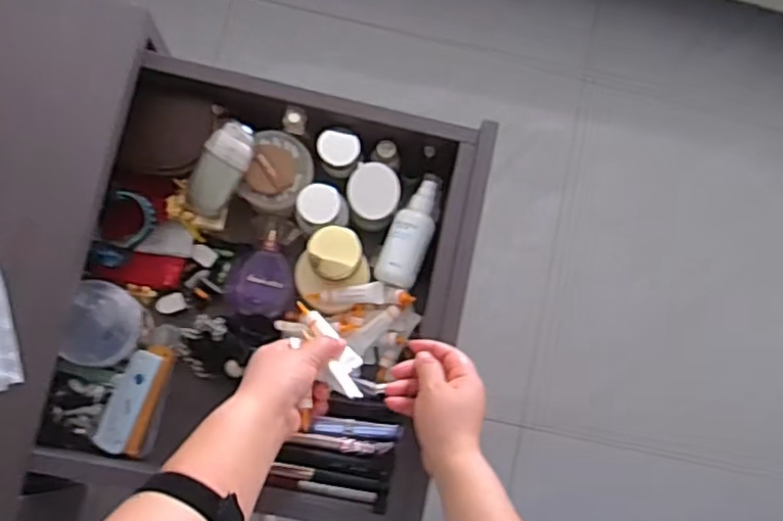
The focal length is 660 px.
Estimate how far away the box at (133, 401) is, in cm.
67.8
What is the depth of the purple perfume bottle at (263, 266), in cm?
70.0
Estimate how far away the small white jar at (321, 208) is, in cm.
67.7
